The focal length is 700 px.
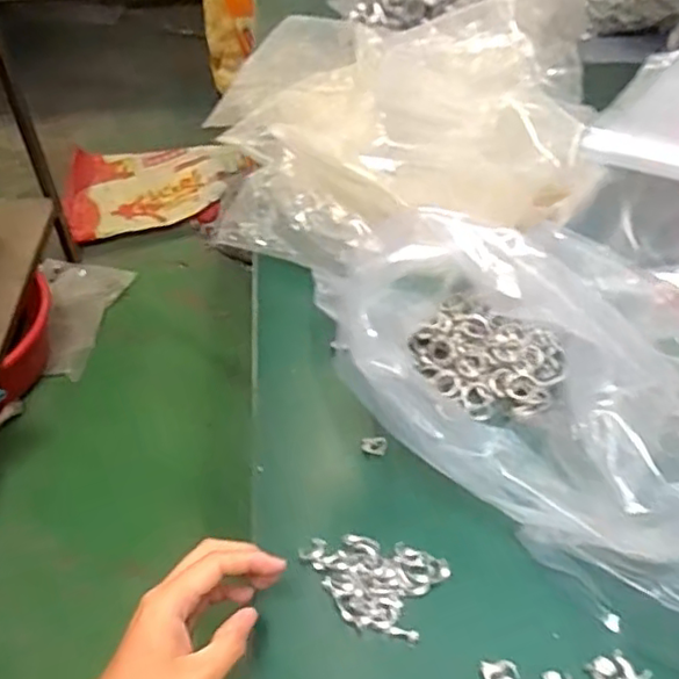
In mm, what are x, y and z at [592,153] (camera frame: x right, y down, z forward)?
(209, -154, 638)

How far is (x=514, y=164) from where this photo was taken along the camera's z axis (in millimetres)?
671

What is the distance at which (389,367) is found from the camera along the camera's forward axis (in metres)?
0.409

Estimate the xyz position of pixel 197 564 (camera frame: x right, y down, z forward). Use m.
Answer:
(-0.078, 0.124, 0.370)

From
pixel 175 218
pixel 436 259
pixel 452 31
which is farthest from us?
pixel 175 218

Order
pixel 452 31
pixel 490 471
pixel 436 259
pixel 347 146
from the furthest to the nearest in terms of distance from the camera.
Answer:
pixel 452 31
pixel 347 146
pixel 490 471
pixel 436 259

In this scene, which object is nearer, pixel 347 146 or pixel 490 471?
pixel 490 471

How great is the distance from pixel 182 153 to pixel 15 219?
0.571m

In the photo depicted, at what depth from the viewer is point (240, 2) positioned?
4.641 ft

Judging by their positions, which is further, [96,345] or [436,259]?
[96,345]

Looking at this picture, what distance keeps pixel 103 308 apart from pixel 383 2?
3.248 ft

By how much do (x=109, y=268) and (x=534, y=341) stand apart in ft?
4.465

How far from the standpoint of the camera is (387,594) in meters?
0.430

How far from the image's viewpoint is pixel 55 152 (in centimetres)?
199.9

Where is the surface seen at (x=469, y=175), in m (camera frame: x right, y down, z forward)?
(0.113, -0.146, 0.666)

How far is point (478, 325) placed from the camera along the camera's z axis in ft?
1.903

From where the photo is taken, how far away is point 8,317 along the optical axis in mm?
1339

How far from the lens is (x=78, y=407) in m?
1.431

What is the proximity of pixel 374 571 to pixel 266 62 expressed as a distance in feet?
2.311

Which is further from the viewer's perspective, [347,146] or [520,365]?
[347,146]

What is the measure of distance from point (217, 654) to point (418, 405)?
18.2 centimetres

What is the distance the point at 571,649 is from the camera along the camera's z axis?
417 mm

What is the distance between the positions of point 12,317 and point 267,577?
1154mm
